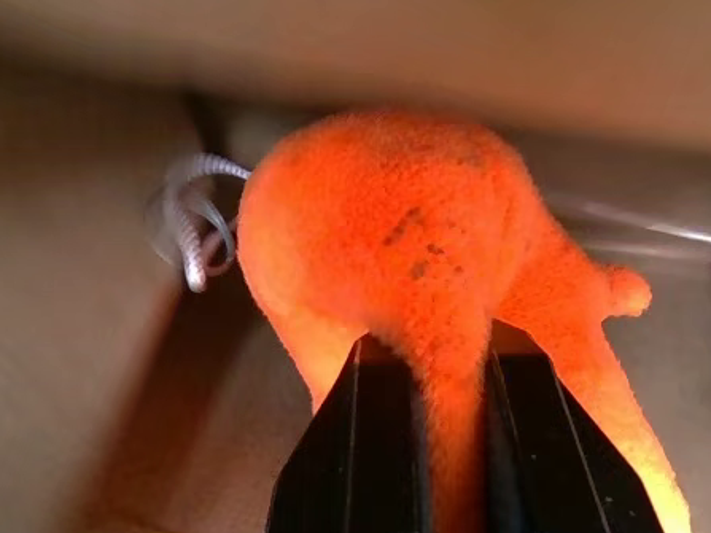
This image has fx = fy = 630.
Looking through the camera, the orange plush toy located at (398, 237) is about 8.7 cm away.
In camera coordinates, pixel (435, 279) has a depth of 8.3 cm.
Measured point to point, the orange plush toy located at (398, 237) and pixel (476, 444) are 3.0 cm apart.
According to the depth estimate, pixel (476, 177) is 9.7 cm from the camera.
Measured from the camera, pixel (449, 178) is 9.4 cm away.
